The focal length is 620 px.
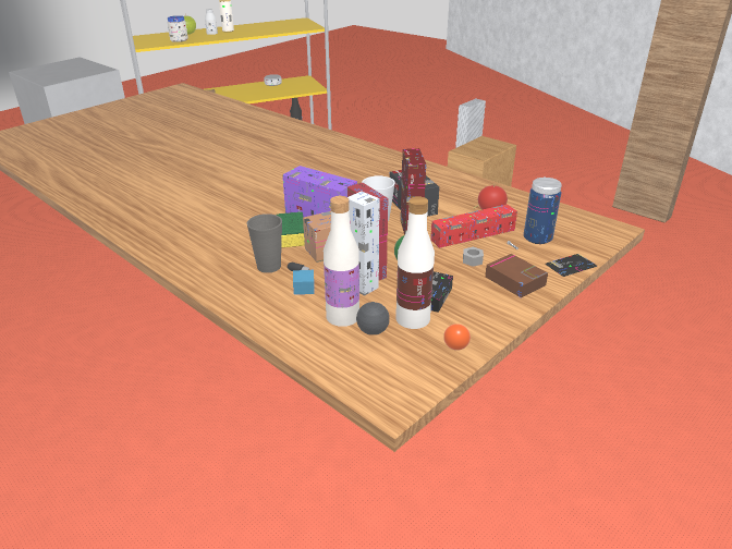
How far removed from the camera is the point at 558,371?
212.3 centimetres

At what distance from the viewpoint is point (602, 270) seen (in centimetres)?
127.2

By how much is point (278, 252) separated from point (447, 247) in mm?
357

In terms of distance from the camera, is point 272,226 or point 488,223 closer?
point 272,226

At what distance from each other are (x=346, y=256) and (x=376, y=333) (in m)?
0.143

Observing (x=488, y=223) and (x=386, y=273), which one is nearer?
(x=386, y=273)

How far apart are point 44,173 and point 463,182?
45.12 inches

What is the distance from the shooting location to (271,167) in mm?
1686

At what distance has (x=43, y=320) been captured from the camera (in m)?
2.355

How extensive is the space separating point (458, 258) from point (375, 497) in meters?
0.779

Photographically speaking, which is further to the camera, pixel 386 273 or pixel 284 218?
pixel 284 218

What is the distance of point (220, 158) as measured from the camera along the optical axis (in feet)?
5.721

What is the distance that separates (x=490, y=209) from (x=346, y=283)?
18.21 inches

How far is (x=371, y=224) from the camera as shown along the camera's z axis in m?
1.097

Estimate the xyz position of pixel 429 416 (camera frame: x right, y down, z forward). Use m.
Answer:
(0.094, 0.211, 0.928)

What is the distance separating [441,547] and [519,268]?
0.800 m

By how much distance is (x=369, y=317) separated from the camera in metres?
1.031

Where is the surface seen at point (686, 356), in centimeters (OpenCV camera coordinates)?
(109.3, 28.1, 219.3)

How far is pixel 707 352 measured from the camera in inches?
87.11

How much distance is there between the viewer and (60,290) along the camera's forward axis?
2.534 meters

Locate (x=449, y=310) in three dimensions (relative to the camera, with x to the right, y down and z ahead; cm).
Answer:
(14.9, 6.6, 112.5)
